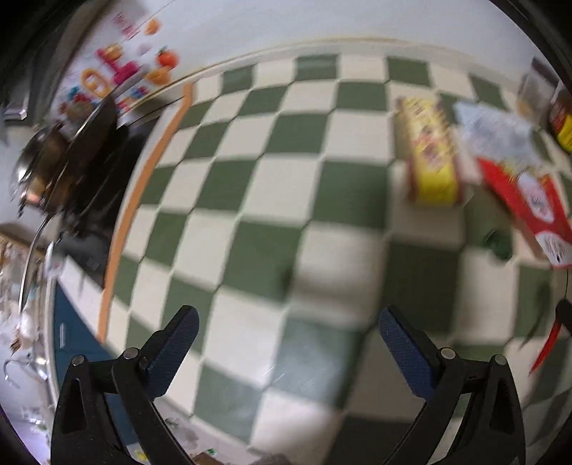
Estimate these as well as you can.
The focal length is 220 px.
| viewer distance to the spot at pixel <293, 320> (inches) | 6.9 |
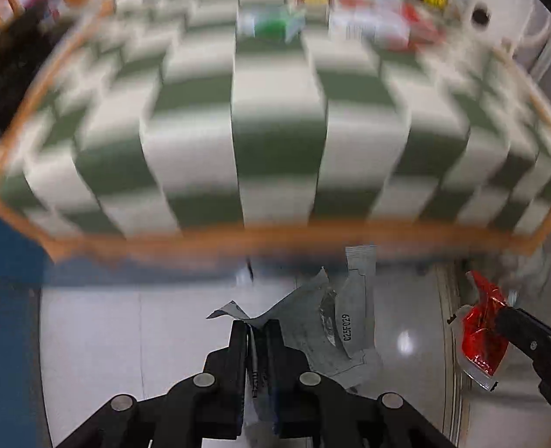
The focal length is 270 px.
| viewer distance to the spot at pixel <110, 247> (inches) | 13.6 |
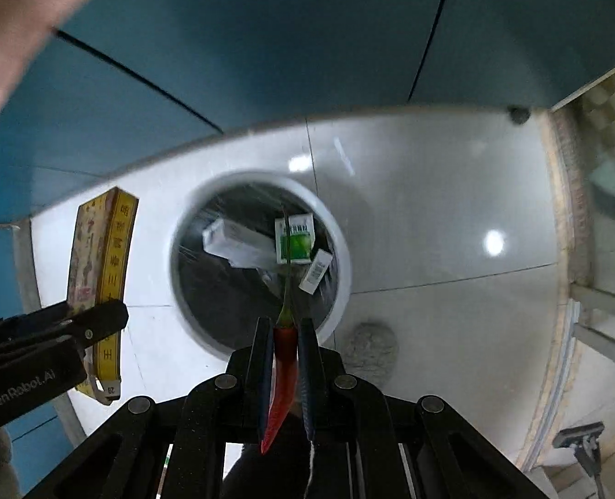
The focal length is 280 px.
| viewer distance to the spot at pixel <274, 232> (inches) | 18.5 |
